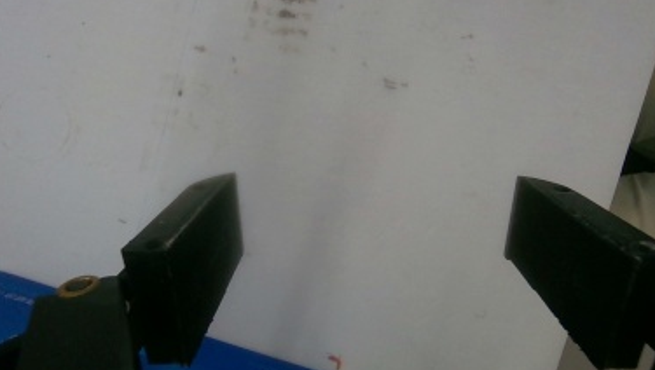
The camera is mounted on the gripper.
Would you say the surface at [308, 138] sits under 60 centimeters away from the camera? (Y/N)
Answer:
Y
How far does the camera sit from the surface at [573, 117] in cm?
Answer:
24.1
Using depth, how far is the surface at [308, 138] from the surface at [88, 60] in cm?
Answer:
15.4
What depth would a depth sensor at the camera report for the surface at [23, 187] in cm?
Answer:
25.8
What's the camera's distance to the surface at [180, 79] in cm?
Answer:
25.0
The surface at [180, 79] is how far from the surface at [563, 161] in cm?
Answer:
25.6
